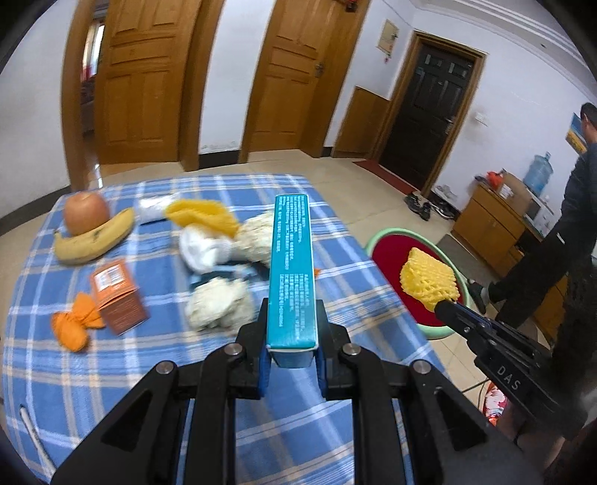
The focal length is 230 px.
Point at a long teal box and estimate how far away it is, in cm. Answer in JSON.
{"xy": [293, 341], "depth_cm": 7.5}
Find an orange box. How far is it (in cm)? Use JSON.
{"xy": [115, 292], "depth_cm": 14.5}
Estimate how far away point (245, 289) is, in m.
0.21
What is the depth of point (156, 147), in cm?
142.5
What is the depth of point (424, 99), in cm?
205.7
